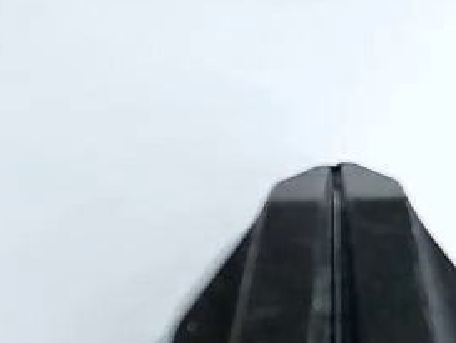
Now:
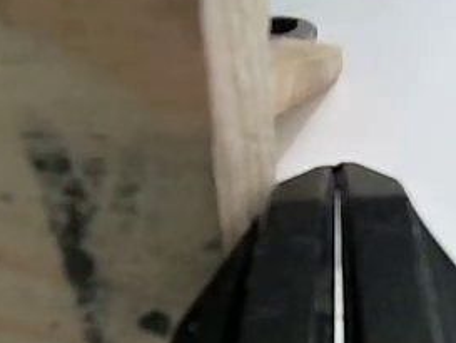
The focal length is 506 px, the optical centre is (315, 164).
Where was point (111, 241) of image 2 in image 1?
out of view
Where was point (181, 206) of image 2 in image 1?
out of view
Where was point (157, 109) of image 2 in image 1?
out of view
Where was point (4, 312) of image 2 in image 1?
out of view
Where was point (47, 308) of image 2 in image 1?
out of view
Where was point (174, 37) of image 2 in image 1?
out of view
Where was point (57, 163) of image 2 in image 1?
out of view
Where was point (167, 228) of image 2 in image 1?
out of view
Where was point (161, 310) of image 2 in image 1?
out of view
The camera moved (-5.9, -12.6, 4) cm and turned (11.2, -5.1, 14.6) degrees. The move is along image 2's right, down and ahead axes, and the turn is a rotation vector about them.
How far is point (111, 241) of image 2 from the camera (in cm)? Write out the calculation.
Match in image 1: out of view, so can't triangulate
Estimated depth: about 7.8 cm
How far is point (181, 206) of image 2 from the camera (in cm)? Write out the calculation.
Match in image 1: out of view, so can't triangulate
Estimated depth: about 7.4 cm
